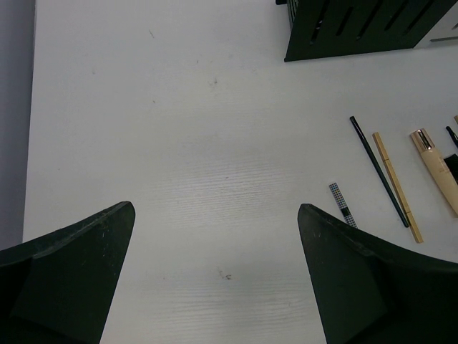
[request] Seen from the wrist camera, should the robot steer its gripper right or left to approach the tan pencil at <397, 188>?
[reply] Right.
[request] If a spotlight crossed the photo starting at the left edge, would it light the thin black pencil at <379, 173> before or after lighting the centre?
[reply] After.
